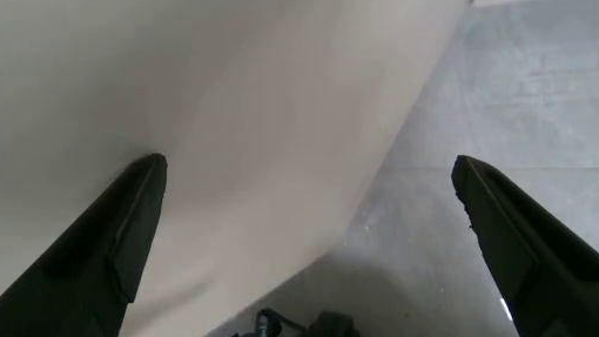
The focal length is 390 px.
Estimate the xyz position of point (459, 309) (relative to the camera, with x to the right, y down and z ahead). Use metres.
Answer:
(0.277, 0.244, 0.673)

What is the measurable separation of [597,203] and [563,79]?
7.87 inches

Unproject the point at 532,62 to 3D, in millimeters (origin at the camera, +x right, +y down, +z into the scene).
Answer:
(370, -168, 628)

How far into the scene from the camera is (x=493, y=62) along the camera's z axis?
0.65m

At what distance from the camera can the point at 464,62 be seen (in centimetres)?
66.1

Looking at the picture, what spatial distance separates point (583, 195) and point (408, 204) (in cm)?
26.2

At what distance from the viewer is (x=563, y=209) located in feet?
2.05

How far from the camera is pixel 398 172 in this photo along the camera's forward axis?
698 millimetres

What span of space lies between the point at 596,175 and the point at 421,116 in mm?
274

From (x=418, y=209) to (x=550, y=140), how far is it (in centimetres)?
22.9

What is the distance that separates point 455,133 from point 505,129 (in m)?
0.08

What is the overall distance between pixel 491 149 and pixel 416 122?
0.13m

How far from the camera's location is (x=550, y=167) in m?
0.62

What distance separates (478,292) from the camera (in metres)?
0.66

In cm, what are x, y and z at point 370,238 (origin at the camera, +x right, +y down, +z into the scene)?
(12.9, 13.0, 71.2)

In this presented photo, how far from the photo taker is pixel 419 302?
0.69m

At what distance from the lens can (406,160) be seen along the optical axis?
27.31 inches

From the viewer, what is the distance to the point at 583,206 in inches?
24.26
